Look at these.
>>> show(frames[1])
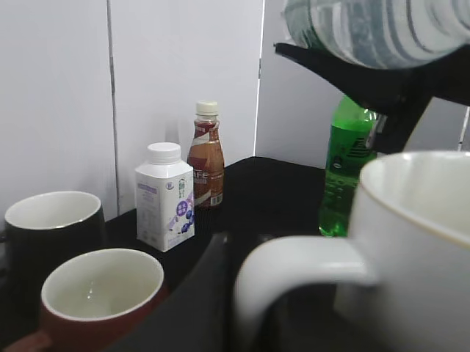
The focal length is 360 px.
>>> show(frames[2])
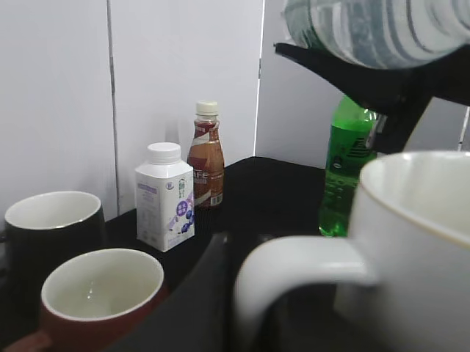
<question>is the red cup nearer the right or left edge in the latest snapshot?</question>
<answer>Left</answer>
